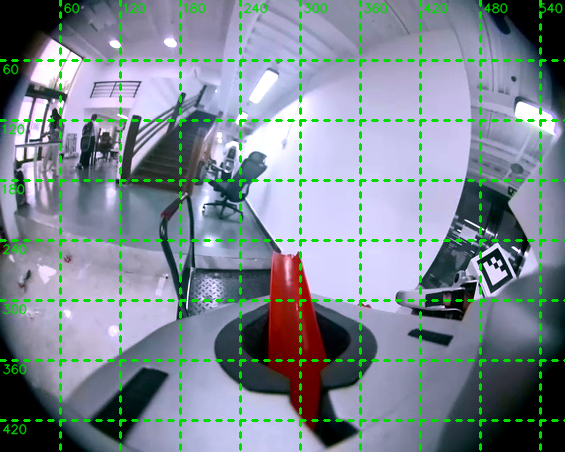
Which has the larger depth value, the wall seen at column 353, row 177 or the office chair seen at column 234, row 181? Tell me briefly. That's the office chair.
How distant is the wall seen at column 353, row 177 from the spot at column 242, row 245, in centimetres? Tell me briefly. Close to 133 centimetres.
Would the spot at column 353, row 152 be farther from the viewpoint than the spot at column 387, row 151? yes
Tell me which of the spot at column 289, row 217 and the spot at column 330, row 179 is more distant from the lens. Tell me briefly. The spot at column 289, row 217, by depth.
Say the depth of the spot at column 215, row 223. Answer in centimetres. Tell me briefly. Depth: 181 centimetres.
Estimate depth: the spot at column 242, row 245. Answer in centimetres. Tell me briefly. It's roughly 153 centimetres from the lens.
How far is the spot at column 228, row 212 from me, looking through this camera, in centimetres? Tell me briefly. About 235 centimetres from the camera.
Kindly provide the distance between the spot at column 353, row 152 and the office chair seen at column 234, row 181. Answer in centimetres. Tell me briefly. About 160 centimetres apart.
